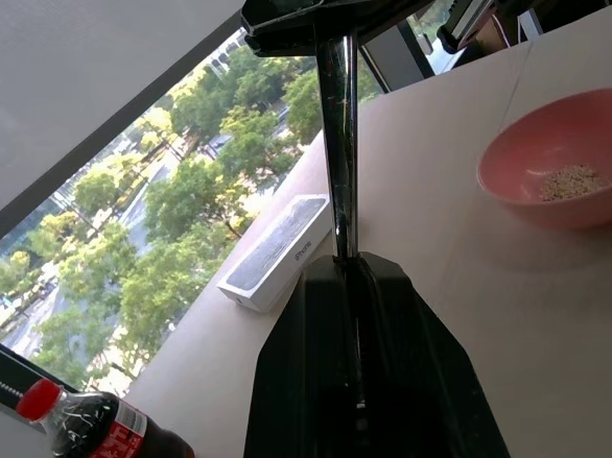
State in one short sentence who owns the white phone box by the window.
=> I can't tell who owns it from the photo.
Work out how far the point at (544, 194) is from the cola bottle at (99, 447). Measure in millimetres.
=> 389 millimeters
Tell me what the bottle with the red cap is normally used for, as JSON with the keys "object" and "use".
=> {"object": "bottle with red cap", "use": "holding a drink"}
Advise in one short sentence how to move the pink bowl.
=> Keep it level as you lift it so the small grains inside don't spill.
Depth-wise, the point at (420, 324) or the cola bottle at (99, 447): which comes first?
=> the point at (420, 324)
